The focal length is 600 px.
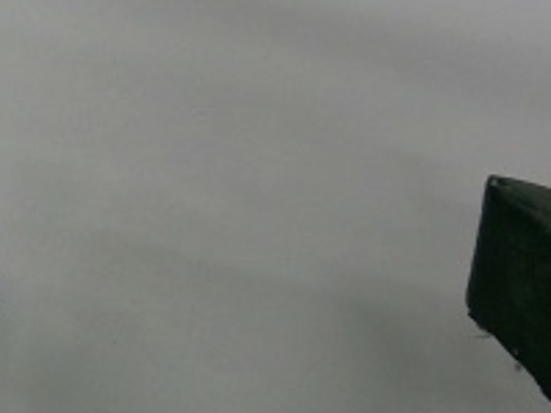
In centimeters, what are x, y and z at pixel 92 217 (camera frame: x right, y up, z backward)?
(-3.7, -0.2, -11.9)

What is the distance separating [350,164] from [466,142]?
0.028m

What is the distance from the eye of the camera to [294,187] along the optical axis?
13.0 centimetres

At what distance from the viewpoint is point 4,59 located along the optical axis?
0.130 metres

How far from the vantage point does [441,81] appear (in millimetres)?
148

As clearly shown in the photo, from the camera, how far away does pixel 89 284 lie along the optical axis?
114 mm

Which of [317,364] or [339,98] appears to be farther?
[339,98]

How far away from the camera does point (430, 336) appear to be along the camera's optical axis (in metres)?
0.123

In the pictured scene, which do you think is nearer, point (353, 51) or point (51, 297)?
point (51, 297)

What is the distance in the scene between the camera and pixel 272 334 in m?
0.117

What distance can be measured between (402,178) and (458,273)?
0.073 ft

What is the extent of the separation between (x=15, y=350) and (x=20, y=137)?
45 mm

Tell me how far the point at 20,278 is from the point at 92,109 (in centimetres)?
4.1

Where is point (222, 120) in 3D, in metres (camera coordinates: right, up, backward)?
(-0.012, 0.019, -0.134)

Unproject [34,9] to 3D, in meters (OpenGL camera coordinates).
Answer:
(-0.058, 0.048, -0.137)

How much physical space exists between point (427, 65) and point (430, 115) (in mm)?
14

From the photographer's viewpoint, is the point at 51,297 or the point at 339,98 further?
the point at 339,98

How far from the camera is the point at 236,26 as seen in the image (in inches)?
5.71

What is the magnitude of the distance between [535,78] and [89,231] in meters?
0.111

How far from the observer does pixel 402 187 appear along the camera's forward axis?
5.32 inches

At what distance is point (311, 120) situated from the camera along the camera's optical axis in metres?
0.138
